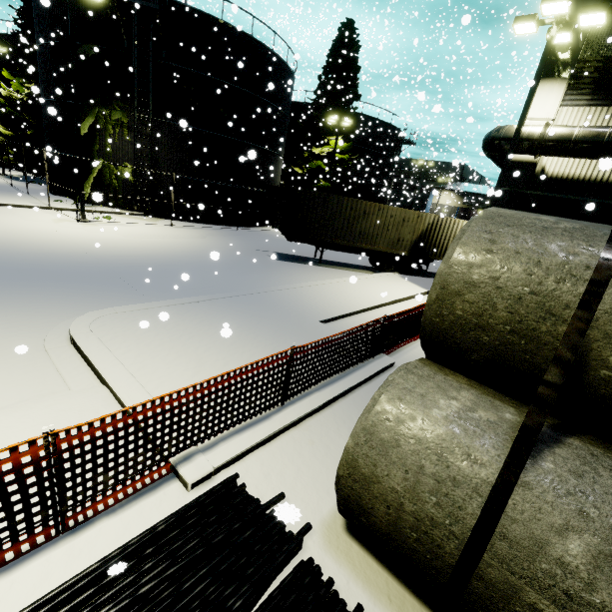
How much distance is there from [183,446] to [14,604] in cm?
172

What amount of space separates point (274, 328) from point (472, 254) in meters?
5.60

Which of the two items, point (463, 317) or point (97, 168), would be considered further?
point (97, 168)

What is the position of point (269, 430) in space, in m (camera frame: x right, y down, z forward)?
(-0.54, 1.83, 4.68)

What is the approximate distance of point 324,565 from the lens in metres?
3.22

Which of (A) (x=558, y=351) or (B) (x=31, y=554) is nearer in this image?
(A) (x=558, y=351)

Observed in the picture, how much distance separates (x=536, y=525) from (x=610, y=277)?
6.62 ft

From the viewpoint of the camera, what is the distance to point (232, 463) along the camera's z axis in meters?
4.18

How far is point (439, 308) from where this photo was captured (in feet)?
11.0

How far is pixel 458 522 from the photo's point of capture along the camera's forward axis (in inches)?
97.7

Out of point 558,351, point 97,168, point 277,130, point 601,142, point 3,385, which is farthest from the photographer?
point 277,130

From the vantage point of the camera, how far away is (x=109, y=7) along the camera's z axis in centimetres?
1828

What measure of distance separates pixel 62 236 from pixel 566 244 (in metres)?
17.0

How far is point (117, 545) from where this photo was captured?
3.09m

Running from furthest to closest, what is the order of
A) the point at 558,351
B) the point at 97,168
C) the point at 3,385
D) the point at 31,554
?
1. the point at 97,168
2. the point at 3,385
3. the point at 31,554
4. the point at 558,351

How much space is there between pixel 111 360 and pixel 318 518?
426 cm

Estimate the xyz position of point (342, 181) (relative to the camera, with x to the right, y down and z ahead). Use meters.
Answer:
(3.66, -12.38, 31.78)

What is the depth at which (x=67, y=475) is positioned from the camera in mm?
3664

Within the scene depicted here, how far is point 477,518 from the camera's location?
7.94 ft

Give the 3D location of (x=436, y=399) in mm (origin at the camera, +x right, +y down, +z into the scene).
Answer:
(1259, 903, 3049)

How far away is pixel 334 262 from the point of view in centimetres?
1946

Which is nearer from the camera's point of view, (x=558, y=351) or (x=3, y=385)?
(x=558, y=351)

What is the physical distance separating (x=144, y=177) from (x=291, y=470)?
22633 millimetres
